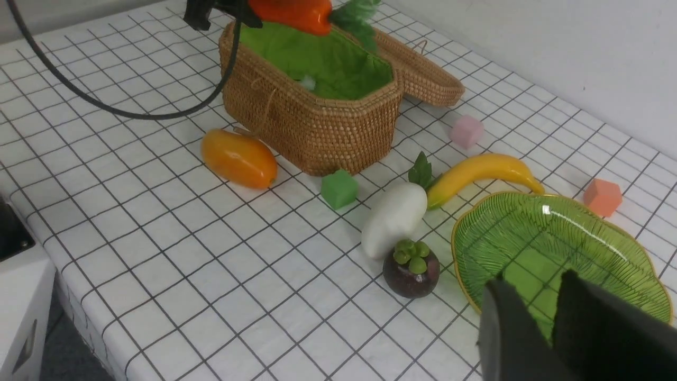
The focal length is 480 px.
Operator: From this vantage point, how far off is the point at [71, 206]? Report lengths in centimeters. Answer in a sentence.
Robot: The point at [71, 206] appears at a camera distance of 59.7 cm.
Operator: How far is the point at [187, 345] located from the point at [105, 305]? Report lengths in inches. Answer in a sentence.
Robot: Taking depth into account, the point at [187, 345] and the point at [105, 305] are 4.1 in apart.
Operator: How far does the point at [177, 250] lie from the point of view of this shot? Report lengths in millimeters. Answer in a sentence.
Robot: The point at [177, 250] is at a depth of 571 mm.
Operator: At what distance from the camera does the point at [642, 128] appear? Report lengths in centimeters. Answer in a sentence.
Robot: Relative to the camera, the point at [642, 128] sits at a depth of 83.6 cm.
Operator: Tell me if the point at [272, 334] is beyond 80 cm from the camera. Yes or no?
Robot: no
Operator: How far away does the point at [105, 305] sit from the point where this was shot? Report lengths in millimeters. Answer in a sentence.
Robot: From where the picture was taken, the point at [105, 305] is about 513 mm away.
